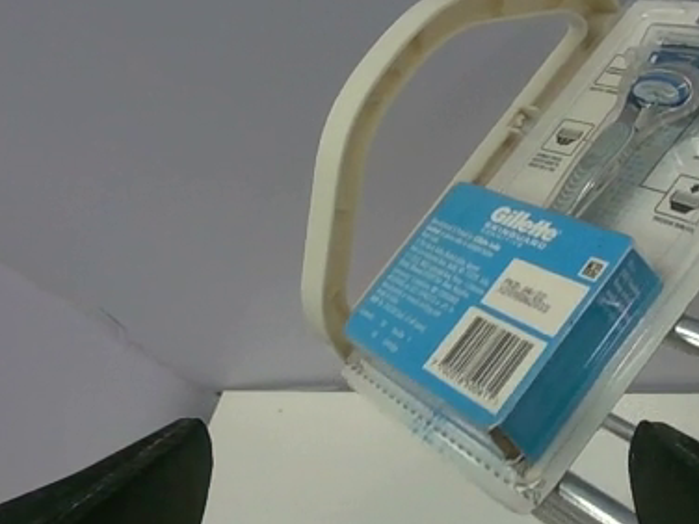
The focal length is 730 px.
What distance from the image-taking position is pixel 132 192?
0.578 meters

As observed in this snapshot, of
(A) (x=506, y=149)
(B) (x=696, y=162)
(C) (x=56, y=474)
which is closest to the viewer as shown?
(B) (x=696, y=162)

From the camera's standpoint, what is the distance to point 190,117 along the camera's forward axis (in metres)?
0.476

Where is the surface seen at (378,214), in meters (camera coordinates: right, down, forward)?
(0.020, -0.031, 0.499)

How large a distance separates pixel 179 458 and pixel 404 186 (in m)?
0.351

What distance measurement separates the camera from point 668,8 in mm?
280

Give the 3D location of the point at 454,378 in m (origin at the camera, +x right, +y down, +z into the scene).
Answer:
(0.031, 0.034, 0.213)

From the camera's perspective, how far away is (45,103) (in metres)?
0.511

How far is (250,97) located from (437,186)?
4.82 inches

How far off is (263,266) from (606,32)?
1.234 feet

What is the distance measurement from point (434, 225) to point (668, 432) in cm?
14.4

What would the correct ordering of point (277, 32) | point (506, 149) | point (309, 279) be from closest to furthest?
1. point (309, 279)
2. point (506, 149)
3. point (277, 32)

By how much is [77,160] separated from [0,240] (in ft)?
0.718

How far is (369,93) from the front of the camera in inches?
9.90

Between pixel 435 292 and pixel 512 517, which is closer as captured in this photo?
pixel 435 292

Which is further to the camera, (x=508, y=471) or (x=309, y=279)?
(x=309, y=279)

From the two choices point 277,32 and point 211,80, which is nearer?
point 277,32

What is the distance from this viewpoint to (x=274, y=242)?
0.575 meters

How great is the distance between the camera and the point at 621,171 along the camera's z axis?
0.789 ft

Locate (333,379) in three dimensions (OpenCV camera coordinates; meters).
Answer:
(-0.016, 0.128, 0.791)

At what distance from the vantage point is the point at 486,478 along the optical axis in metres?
0.212

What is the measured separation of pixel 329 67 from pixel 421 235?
0.172 metres

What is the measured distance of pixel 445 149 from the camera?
0.424 metres
